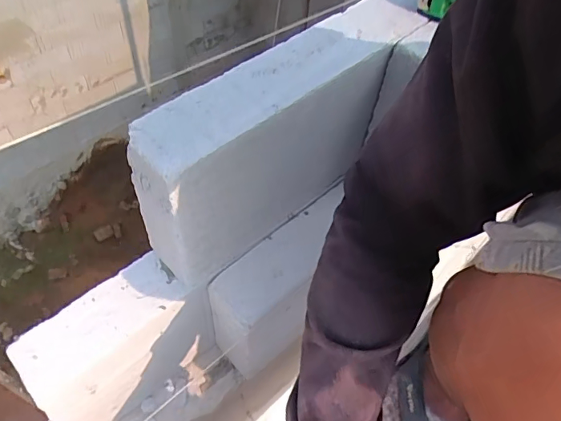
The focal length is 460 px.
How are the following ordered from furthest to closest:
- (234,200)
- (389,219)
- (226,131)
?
(234,200) → (226,131) → (389,219)

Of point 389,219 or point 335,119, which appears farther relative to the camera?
point 335,119

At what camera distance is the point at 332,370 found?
346mm

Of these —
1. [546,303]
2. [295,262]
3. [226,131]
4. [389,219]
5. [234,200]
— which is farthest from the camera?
[295,262]

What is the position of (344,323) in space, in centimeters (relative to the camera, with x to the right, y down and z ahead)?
(4.9, 8.7, 35.6)

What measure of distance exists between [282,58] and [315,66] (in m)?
0.037

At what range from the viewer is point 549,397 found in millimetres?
168

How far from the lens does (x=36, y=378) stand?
1.491 feet

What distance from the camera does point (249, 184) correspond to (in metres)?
0.482

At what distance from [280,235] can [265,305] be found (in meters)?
0.094

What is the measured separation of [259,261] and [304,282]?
0.061 metres

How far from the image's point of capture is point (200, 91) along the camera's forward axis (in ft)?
1.393

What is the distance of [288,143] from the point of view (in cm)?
47.3

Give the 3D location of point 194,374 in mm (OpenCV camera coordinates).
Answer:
(-124, 234, 650)

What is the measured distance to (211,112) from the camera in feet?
1.327

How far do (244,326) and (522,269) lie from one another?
36.0cm

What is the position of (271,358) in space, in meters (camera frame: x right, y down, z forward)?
(-0.014, 0.216, 0.667)

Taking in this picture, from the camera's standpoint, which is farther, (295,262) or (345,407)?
(295,262)

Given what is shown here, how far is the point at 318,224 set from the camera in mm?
595

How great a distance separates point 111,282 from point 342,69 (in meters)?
0.342

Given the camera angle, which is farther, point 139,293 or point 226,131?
point 139,293

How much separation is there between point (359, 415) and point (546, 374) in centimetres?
20.1

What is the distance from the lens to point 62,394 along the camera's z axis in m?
0.469
